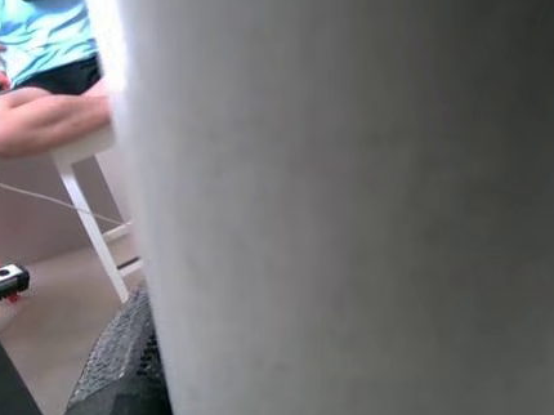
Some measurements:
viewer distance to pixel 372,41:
42mm
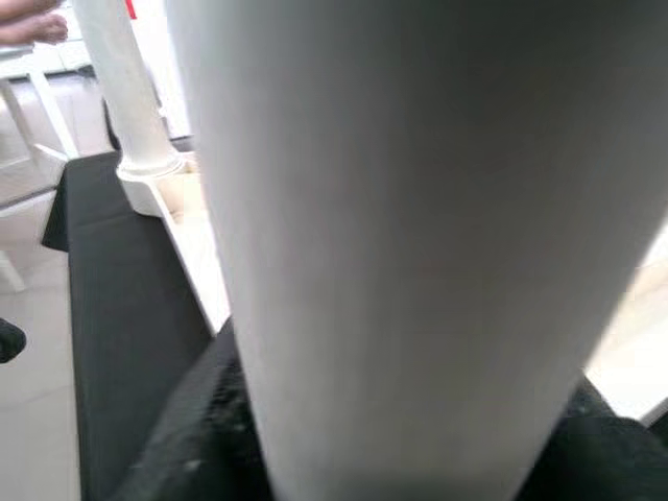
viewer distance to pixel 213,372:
67mm
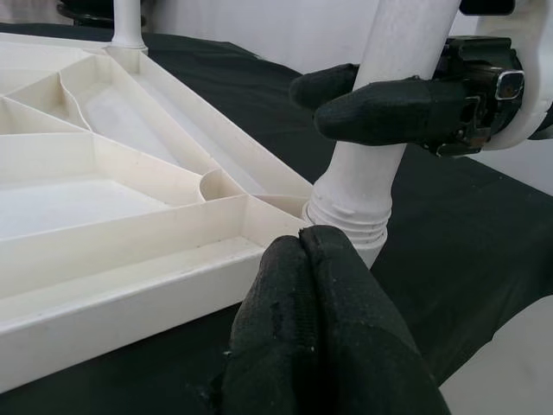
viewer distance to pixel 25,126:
281mm
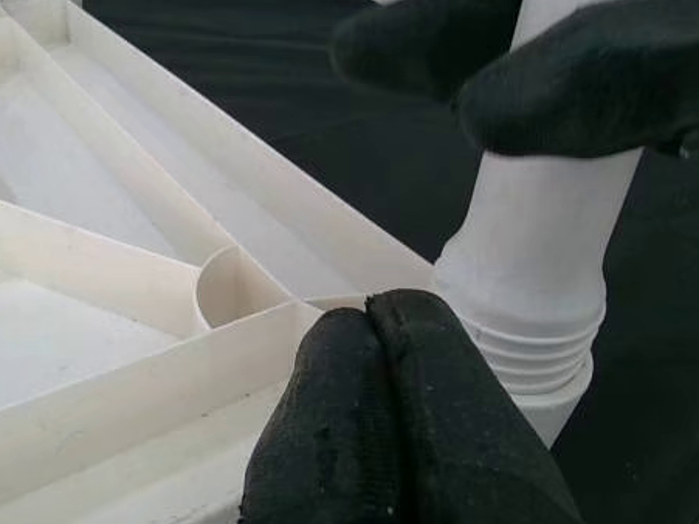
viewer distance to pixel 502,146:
119mm
